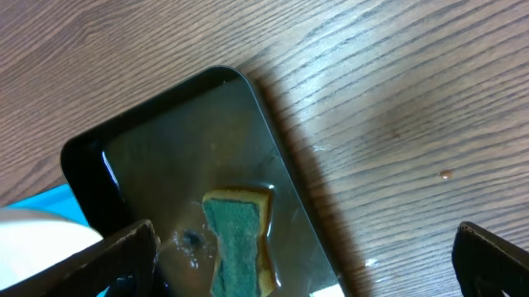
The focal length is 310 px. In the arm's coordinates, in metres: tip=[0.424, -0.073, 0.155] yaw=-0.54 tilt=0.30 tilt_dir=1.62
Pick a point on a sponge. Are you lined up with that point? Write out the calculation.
Sponge: pixel (236, 207)
Going straight down, the gripper lands at: (338, 133)
Error right in the picture: about -0.078 m
Error up in the picture: about -0.059 m
Picture right, in the arm's axes = (cos(yaw), sin(yaw)) = (cos(-0.54), sin(-0.54)) = (0.858, -0.514)
Picture up, in the arm's axes = (-sin(yaw), cos(yaw)) = (0.514, 0.858)
Move = error right * picture right + error up * picture up = -0.078 * (0.858, -0.514) + (-0.059) * (0.514, 0.858) = (-0.097, -0.011) m
New position = tip + move = (0.424, -0.073) + (-0.097, -0.011) = (0.327, -0.084) m
Distance to move = sqrt((-0.097)^2 + (-0.011)^2) = 0.098 m
Lined up (within 0.02 m)? 0.098 >= 0.02, so no
